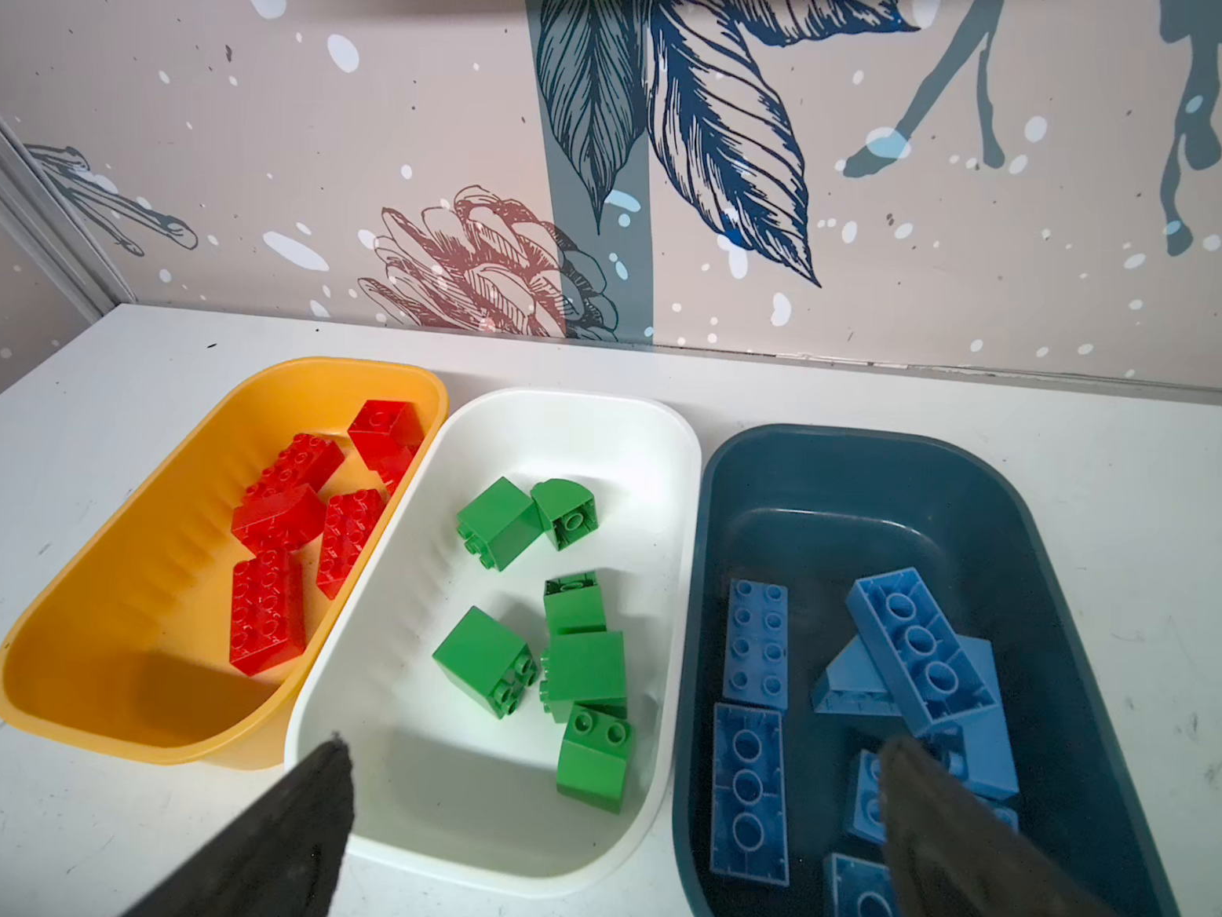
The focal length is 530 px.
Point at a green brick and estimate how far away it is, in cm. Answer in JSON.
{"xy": [486, 659], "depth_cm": 26.9}
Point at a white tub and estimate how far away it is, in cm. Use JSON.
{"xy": [465, 816], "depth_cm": 25.4}
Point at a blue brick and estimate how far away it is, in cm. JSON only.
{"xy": [747, 731], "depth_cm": 24.9}
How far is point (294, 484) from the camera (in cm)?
36.9
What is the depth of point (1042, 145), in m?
0.348
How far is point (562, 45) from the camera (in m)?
0.371
